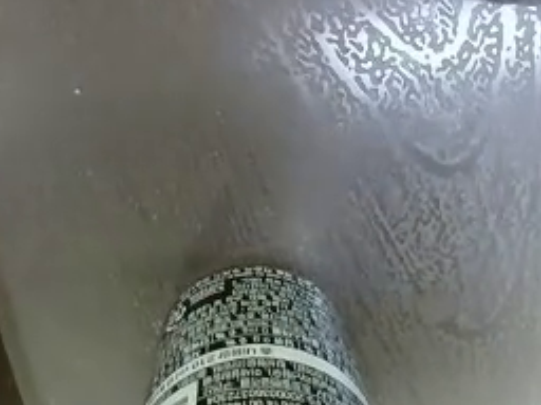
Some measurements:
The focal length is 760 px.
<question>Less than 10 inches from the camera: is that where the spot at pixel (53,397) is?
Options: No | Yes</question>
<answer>Yes</answer>
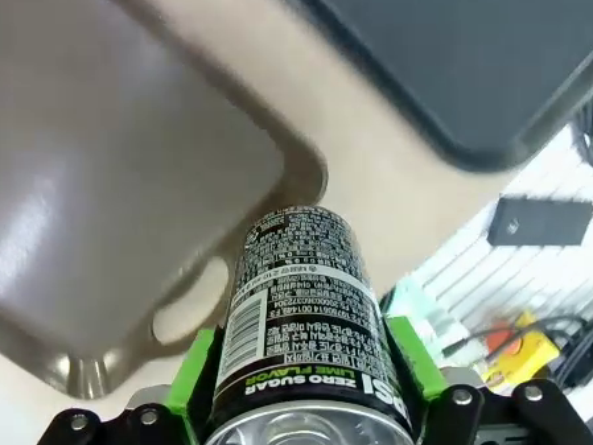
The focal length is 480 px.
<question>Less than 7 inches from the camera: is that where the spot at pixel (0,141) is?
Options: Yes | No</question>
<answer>No</answer>
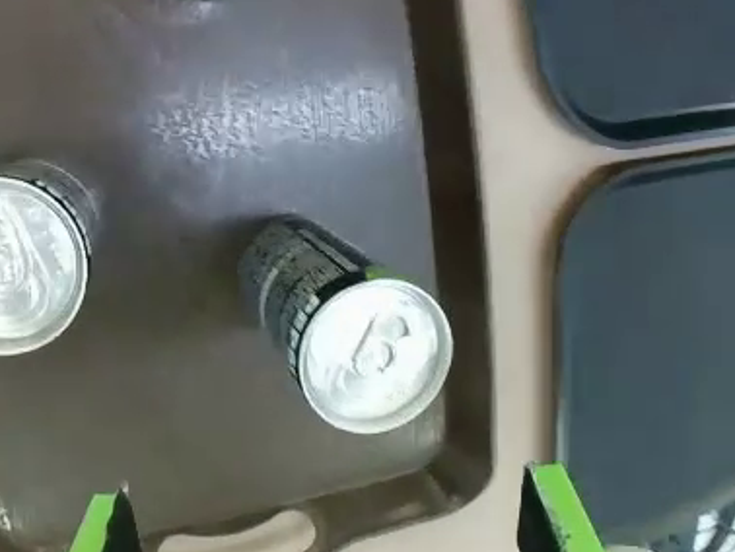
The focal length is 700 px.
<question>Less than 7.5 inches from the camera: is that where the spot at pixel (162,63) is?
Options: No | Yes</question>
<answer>No</answer>
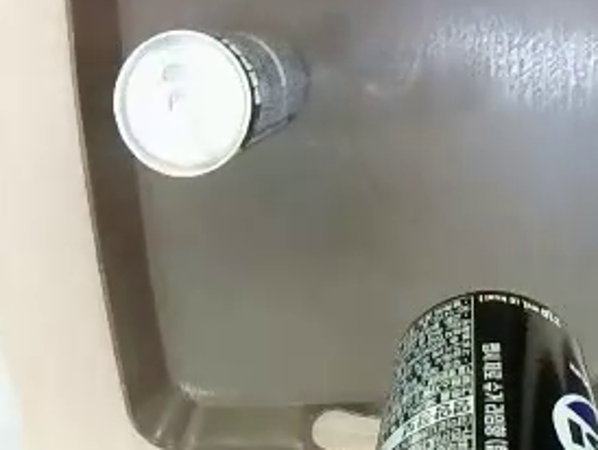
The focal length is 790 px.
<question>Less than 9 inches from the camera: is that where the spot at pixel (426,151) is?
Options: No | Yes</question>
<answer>No</answer>
